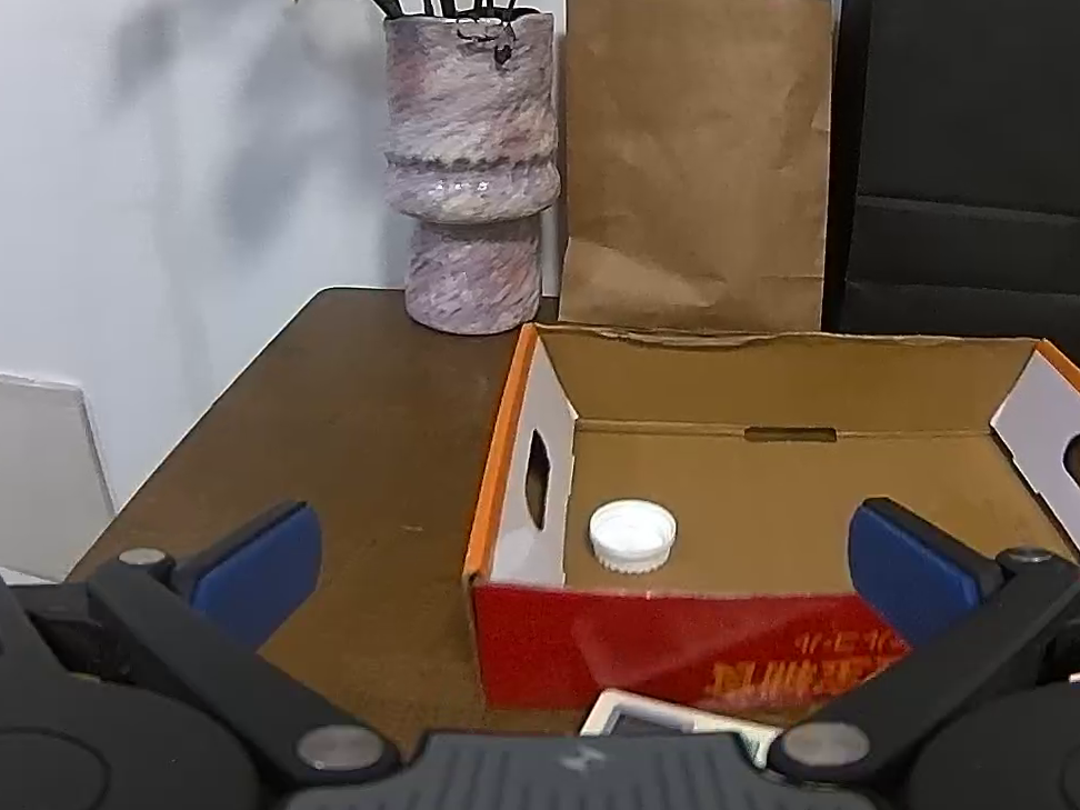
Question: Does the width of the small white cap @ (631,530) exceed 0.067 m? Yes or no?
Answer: no

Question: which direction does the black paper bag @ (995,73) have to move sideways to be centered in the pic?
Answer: left

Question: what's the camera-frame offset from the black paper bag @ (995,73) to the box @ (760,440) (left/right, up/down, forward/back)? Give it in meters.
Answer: 0.187 m left, 0.248 m down, 0.034 m back

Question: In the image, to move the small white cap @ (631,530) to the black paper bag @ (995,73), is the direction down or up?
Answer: up

